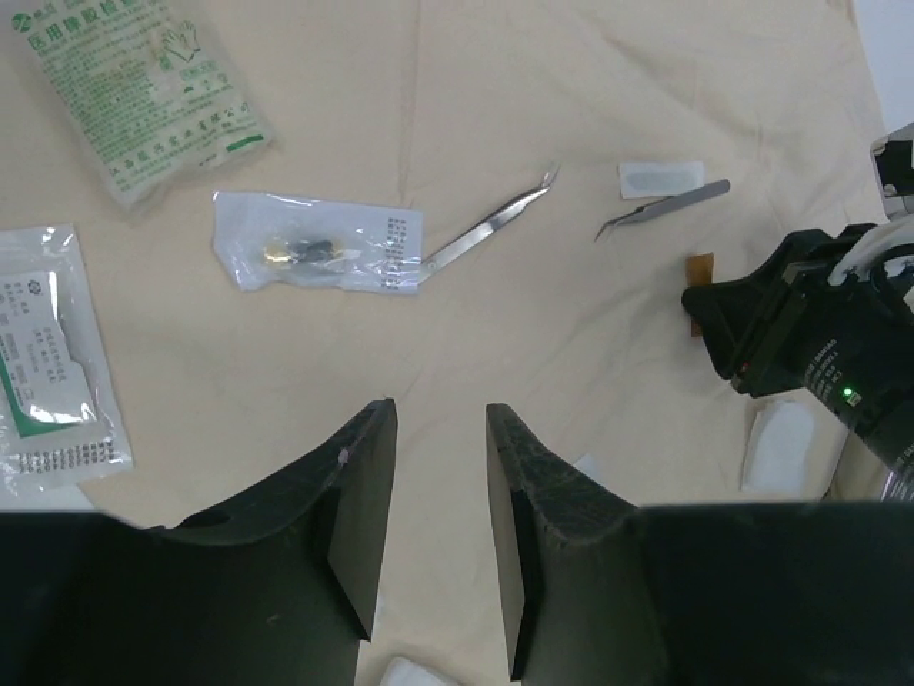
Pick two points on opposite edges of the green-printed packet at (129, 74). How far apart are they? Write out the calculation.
Real size ≈ 7.5 cm
Edge pixels: (70, 116), (203, 24)
Size in pixels = √((203 − 70)² + (116 − 24)²) = 162 px
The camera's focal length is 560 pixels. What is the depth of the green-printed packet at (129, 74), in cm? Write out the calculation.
Distance = focal length × real size / size in pixels = 560 × 7.5 / 162 = 25.9 cm
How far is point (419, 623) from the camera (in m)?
0.353
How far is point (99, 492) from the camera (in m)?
0.290
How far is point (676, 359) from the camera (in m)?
0.397
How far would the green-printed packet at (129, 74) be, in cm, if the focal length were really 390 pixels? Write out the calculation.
Distance = focal length × real size / size in pixels = 390 × 7.5 / 162 = 18.1 cm
